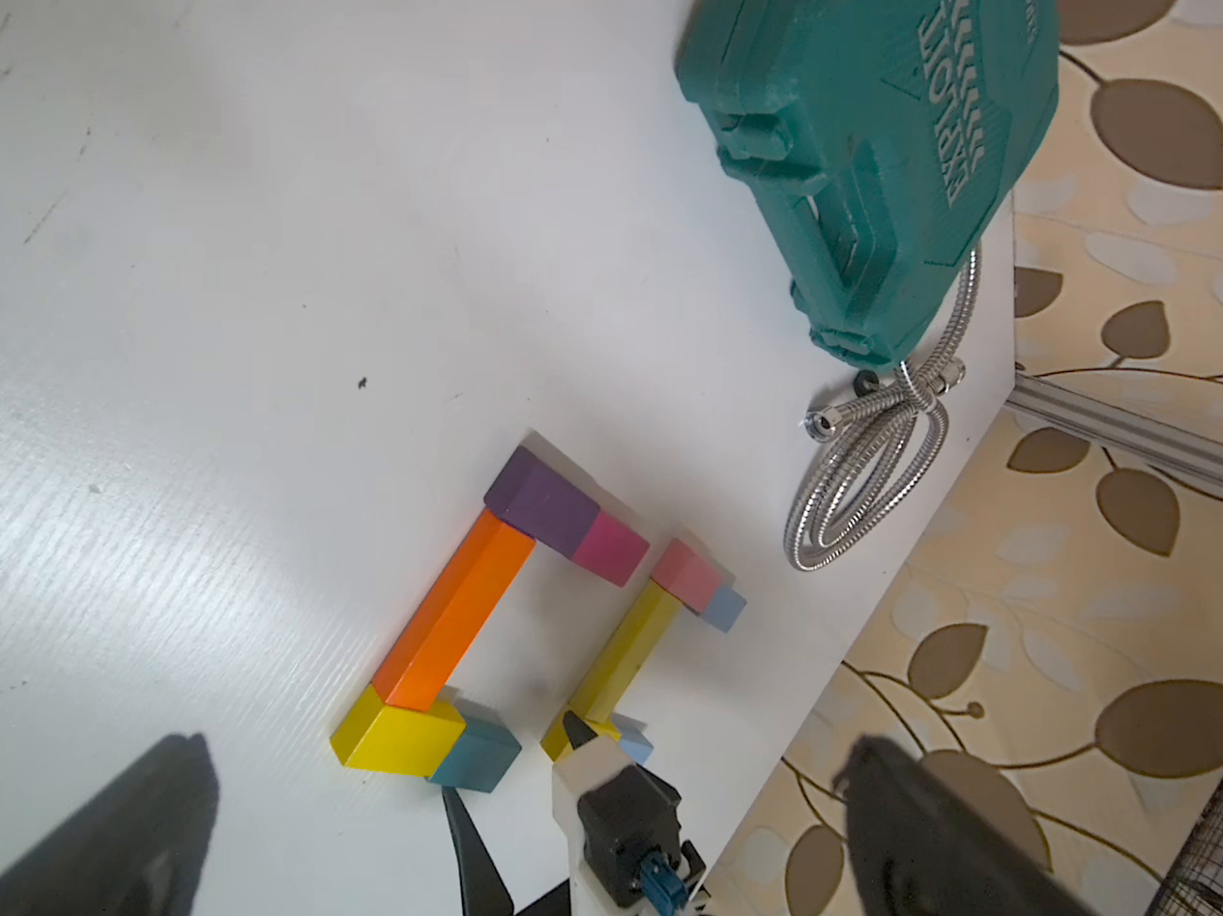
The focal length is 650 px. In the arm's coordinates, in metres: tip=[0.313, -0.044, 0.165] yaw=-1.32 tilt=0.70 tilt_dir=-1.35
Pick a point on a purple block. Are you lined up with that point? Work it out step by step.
Purple block: pixel (541, 503)
Spot straight below the gripper: (209, 393)
Offset right in the image: about 0.119 m
Offset up in the image: about -0.084 m
Image right, in the arm's axes = (cos(yaw), sin(yaw)) = (cos(-1.32), sin(-1.32)) = (0.248, -0.969)
Image up, in the arm's axes = (-sin(yaw), cos(yaw)) = (0.969, 0.248)
Move = offset right * image right + offset up * image up = 0.119 * (0.248, -0.969) + (-0.084) * (0.969, 0.248) = (-0.052, -0.136) m
New position = tip + move = (0.313, -0.044) + (-0.052, -0.136) = (0.261, -0.180) m
Distance to move = sqrt((-0.052)^2 + (-0.136)^2) = 0.146 m
Lined up (within 0.02 m)? 0.146 >= 0.02, so no
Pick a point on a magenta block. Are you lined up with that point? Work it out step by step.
Magenta block: pixel (609, 551)
Spot straight below the gripper: (209, 393)
Offset right in the image: about 0.165 m
Offset up in the image: about -0.134 m
Image right, in the arm's axes = (cos(yaw), sin(yaw)) = (cos(-1.32), sin(-1.32)) = (0.248, -0.969)
Image up, in the arm's axes = (-sin(yaw), cos(yaw)) = (0.969, 0.248)
Move = offset right * image right + offset up * image up = 0.165 * (0.248, -0.969) + (-0.134) * (0.969, 0.248) = (-0.089, -0.193) m
New position = tip + move = (0.313, -0.044) + (-0.089, -0.193) = (0.224, -0.237) m
Distance to move = sqrt((-0.089)^2 + (-0.193)^2) = 0.213 m
Lined up (within 0.02 m)? 0.213 >= 0.02, so no
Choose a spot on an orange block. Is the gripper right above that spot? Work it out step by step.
Orange block: pixel (455, 615)
Spot straight below the gripper: (209, 393)
Offset right in the image: about 0.072 m
Offset up in the image: about -0.121 m
Image right, in the arm's axes = (cos(yaw), sin(yaw)) = (cos(-1.32), sin(-1.32)) = (0.248, -0.969)
Image up, in the arm's axes = (-sin(yaw), cos(yaw)) = (0.969, 0.248)
Move = offset right * image right + offset up * image up = 0.072 * (0.248, -0.969) + (-0.121) * (0.969, 0.248) = (-0.099, -0.100) m
New position = tip + move = (0.313, -0.044) + (-0.099, -0.100) = (0.214, -0.144) m
Distance to move = sqrt((-0.099)^2 + (-0.100)^2) = 0.141 m
Lined up (within 0.02 m)? 0.141 >= 0.02, so no
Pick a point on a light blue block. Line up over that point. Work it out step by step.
Light blue block: pixel (725, 611)
Spot straight below the gripper: (209, 393)
Offset right in the image: about 0.287 m
Offset up in the image: about -0.249 m
Image right, in the arm's axes = (cos(yaw), sin(yaw)) = (cos(-1.32), sin(-1.32)) = (0.248, -0.969)
Image up, in the arm's axes = (-sin(yaw), cos(yaw)) = (0.969, 0.248)
Move = offset right * image right + offset up * image up = 0.287 * (0.248, -0.969) + (-0.249) * (0.969, 0.248) = (-0.170, -0.340) m
New position = tip + move = (0.313, -0.044) + (-0.170, -0.340) = (0.143, -0.384) m
Distance to move = sqrt((-0.170)^2 + (-0.340)^2) = 0.380 m
Lined up before moving (within 0.02 m)? 0.380 >= 0.02, so no
